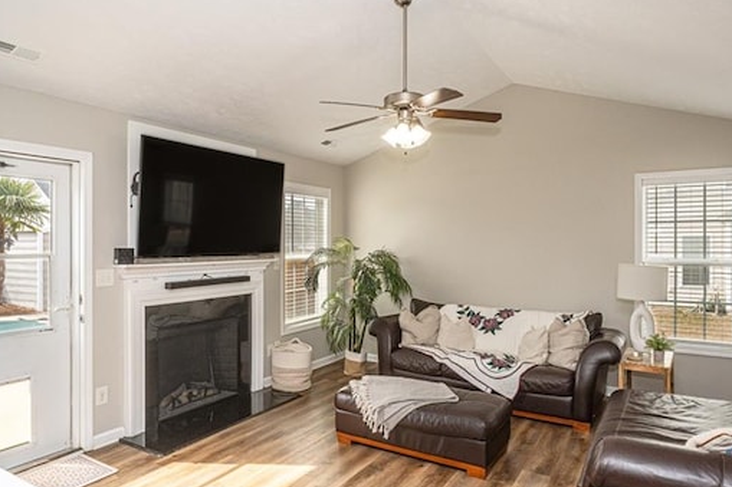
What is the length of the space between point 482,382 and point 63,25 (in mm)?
3938

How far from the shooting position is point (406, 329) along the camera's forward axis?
5.08 metres

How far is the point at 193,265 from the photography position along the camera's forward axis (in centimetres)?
432

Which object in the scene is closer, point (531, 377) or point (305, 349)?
point (531, 377)

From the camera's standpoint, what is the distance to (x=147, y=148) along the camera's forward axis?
377 centimetres

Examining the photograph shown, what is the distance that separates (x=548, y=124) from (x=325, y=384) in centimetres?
355

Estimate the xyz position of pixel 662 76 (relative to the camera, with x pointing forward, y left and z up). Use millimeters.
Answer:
(3581, -2132, 1199)

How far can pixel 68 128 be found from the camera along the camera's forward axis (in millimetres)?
3500

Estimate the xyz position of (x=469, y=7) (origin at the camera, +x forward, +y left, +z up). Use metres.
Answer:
(3.33, -0.69, 1.56)

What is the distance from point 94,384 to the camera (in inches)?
145

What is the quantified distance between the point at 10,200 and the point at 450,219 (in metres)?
4.05

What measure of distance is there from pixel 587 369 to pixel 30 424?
4.06 metres

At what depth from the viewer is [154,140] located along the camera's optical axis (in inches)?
150

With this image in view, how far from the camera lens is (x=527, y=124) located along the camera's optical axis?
17.0 feet

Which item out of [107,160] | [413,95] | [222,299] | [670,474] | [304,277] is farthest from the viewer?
[304,277]

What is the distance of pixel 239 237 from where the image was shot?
4645mm

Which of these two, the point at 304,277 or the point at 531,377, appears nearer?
the point at 531,377

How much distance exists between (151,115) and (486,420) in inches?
132

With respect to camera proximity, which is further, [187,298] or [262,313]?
[262,313]

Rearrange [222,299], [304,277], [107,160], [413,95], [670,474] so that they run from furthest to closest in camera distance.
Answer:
[304,277] > [222,299] > [107,160] > [413,95] > [670,474]

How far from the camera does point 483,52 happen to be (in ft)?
14.0

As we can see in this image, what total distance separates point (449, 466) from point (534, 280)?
250cm

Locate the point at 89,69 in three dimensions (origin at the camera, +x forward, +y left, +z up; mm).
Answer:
(3207, 1733, 1092)
